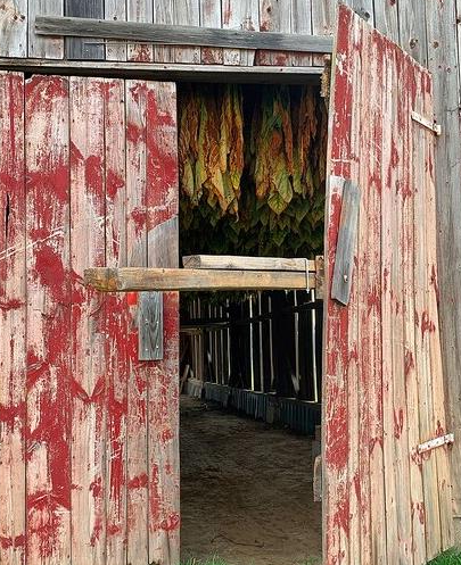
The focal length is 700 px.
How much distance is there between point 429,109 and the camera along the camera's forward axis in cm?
450

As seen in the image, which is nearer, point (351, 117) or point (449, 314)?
point (351, 117)

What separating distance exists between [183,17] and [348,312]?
84.7 inches

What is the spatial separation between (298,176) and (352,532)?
108 inches

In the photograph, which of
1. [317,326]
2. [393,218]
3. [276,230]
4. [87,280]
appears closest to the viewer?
[87,280]

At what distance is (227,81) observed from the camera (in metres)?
4.53

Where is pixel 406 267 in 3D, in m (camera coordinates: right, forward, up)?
(1.02, 4.07, 0.09)

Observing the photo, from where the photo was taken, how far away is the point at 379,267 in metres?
3.75

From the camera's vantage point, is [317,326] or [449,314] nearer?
[449,314]

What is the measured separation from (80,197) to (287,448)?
19.6 ft

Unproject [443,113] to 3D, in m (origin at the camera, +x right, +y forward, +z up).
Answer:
(1.40, 4.65, 1.11)

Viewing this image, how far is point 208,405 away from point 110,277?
12.6 metres

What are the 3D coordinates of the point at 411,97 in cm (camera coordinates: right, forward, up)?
(108, 424, 111)

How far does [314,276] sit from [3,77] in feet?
7.16

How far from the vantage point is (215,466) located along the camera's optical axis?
8.00m

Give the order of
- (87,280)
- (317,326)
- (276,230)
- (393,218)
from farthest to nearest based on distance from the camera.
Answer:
1. (317,326)
2. (276,230)
3. (393,218)
4. (87,280)

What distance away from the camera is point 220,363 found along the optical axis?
15973 mm

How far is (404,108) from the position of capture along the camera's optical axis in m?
4.14

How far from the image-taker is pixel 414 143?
4.27m

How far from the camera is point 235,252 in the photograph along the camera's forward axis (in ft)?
28.1

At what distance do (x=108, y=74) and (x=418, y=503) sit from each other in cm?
315

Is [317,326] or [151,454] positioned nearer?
[151,454]

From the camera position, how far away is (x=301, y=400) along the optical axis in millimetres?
10942
